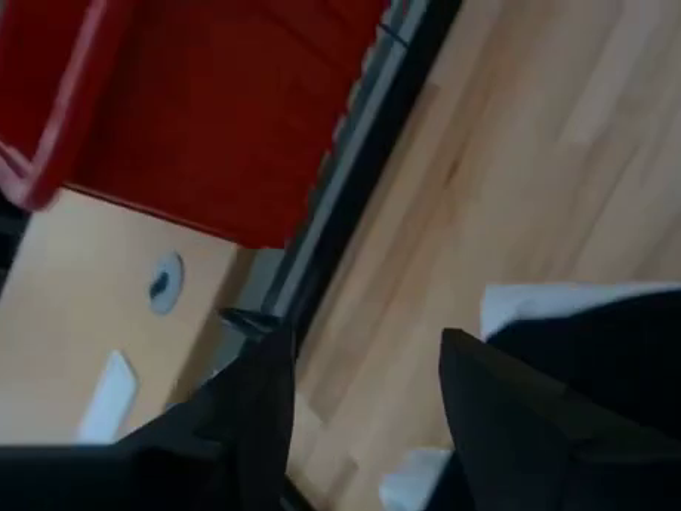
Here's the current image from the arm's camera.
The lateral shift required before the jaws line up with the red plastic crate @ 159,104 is 12.2 cm left.
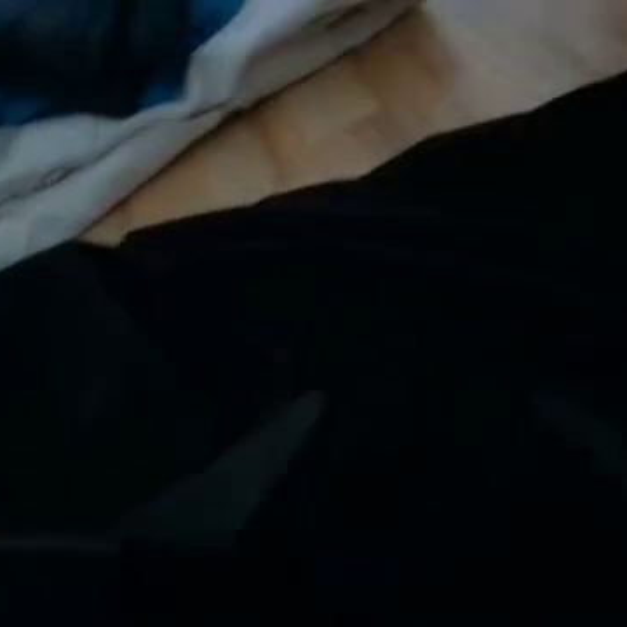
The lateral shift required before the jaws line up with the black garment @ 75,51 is 13.7 cm left.
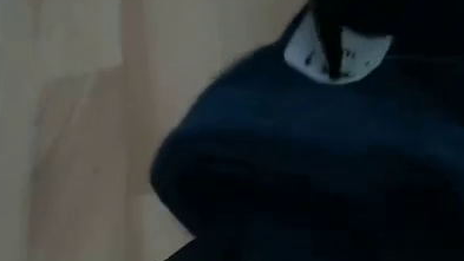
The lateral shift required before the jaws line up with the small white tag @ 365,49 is 3.3 cm right.
